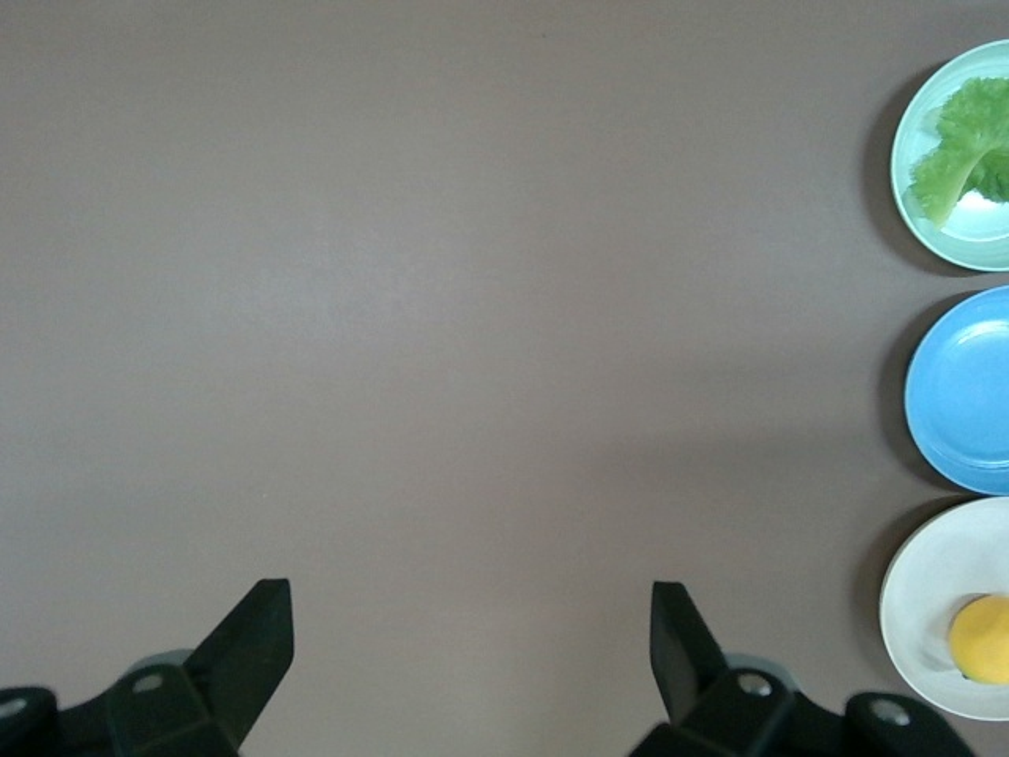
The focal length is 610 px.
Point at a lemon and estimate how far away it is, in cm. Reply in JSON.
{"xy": [979, 637], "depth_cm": 57.1}
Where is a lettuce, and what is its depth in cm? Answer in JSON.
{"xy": [971, 142], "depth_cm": 54.5}
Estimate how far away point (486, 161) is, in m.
0.581
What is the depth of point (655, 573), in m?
0.617
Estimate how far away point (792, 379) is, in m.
0.590
